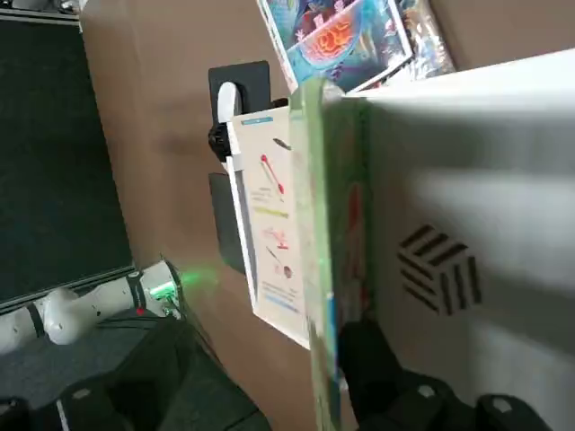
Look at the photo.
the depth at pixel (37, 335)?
1.039 m
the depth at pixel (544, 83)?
0.167 m
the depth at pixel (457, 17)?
0.297 m
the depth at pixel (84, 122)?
1.570 m
